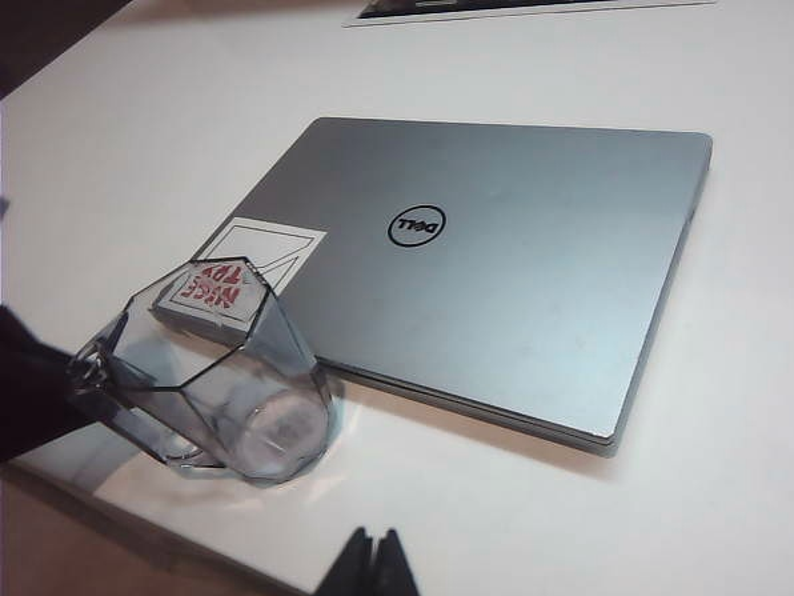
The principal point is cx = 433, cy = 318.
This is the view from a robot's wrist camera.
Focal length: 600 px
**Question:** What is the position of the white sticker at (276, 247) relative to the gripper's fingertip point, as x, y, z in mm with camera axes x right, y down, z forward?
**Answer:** -102, -87, 332

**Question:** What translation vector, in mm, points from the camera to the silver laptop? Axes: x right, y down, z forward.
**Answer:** 31, -26, 357

